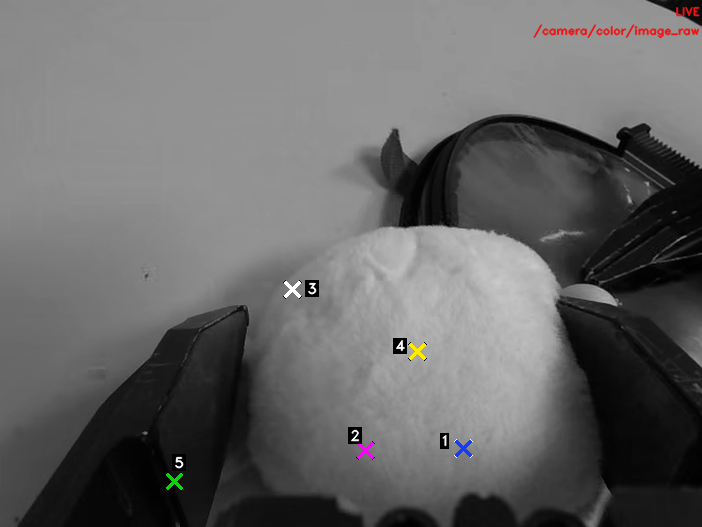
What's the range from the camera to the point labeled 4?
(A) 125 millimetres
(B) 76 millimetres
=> B
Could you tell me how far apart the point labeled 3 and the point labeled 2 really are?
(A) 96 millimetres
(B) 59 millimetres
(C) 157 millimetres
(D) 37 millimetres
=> D
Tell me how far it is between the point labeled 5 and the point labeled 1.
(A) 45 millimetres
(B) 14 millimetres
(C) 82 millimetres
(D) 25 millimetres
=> A
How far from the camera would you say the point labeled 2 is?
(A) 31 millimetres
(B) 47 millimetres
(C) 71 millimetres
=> C
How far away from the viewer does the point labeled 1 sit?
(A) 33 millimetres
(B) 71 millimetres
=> B
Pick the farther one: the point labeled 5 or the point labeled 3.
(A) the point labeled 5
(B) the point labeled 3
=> B
